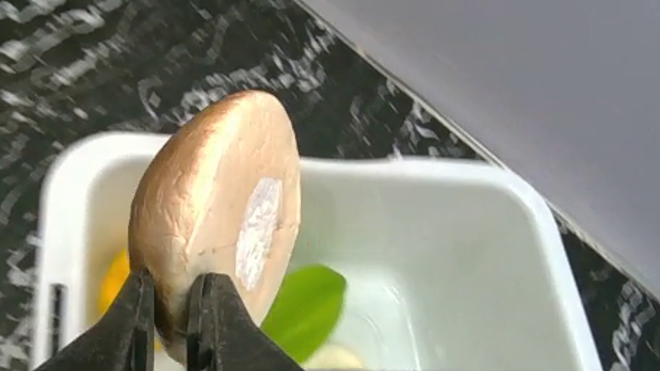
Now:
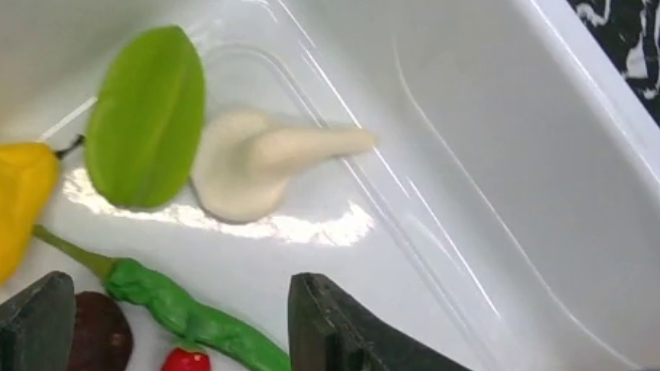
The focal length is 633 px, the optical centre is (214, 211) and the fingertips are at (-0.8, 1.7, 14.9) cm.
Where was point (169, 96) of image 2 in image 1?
[319, 311]
